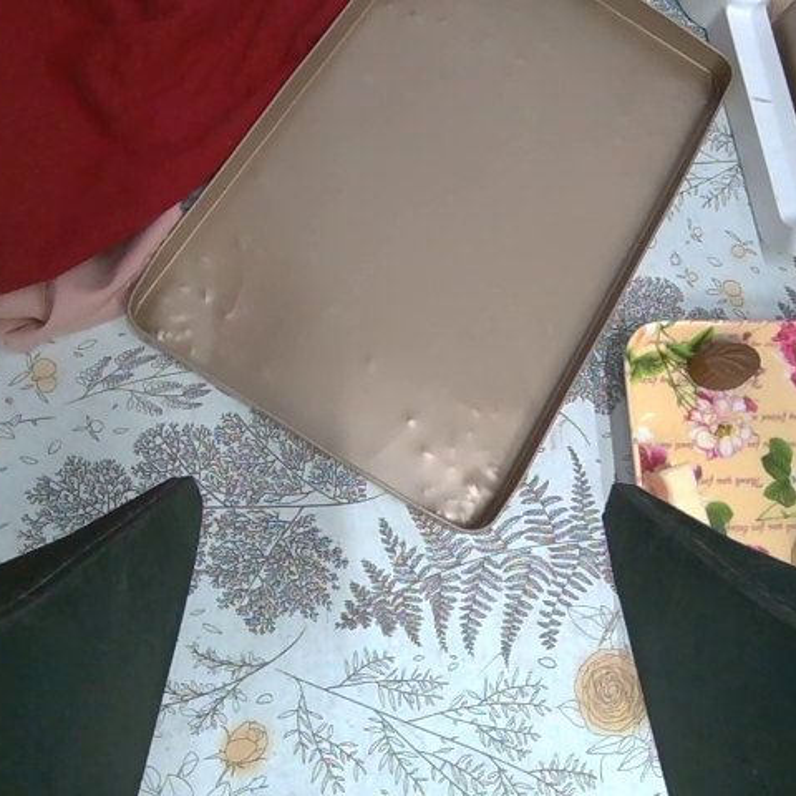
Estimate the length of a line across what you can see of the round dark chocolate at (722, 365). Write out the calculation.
Real size: about 3.7 cm
Opposite edges: (687, 365), (760, 365)
Size in pixels = 760 - 687 = 73 px
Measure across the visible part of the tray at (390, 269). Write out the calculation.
Real size: about 20.9 cm
Opposite edges: (275, 98), (613, 306)
Size in pixels = sqrt((613 - 275)^2 + (306 - 98)^2) = 397 px
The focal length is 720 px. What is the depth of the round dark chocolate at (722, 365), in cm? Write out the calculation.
Depth = focal length * real size / size in pixels = 720 * 3.7 / 73 = 36.5 cm
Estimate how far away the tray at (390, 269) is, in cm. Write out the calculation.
Depth = focal length * real size / size in pixels = 720 * 20.9 / 397 = 37.9 cm
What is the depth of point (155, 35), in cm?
34.9
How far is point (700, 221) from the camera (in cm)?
40.6
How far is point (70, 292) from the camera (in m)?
0.301
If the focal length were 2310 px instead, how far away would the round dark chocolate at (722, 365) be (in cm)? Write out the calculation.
Depth = focal length * real size / size in pixels = 2310 * 3.7 / 73 = 117.1 cm
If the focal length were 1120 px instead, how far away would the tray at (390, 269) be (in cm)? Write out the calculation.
Depth = focal length * real size / size in pixels = 1120 * 20.9 / 397 = 59.0 cm
